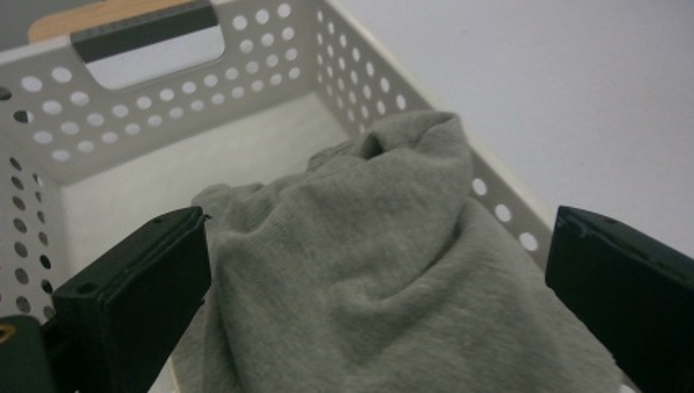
Q: Which one is less deep in the scene, the white basket at pixel [162, 130] or point [174, 64]?
A: The white basket at pixel [162, 130].
Q: Next, the distance between the white basket at pixel [162, 130] and point [267, 121]. Answer in mm.
A: Approximately 73 millimeters.
Q: How far is point [550, 148] from me, looking through this camera, in mm?
A: Approximately 258 millimeters.
Q: Please report the distance between the lens and point [572, 43]. Answer in mm.
A: Approximately 323 millimeters.
Q: How far from the camera would you say point [297, 161] is, in mm?
A: Approximately 249 millimeters.
